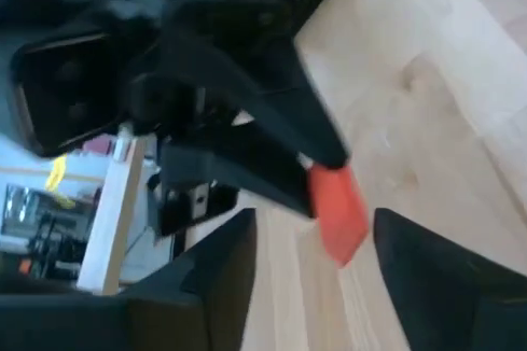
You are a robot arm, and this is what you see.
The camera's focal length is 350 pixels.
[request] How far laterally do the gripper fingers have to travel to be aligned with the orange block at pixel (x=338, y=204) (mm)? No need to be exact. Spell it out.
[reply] right seven millimetres
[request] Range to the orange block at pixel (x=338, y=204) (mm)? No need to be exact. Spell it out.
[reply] one hundred fourteen millimetres
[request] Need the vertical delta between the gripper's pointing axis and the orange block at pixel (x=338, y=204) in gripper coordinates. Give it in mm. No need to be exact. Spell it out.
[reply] up four millimetres
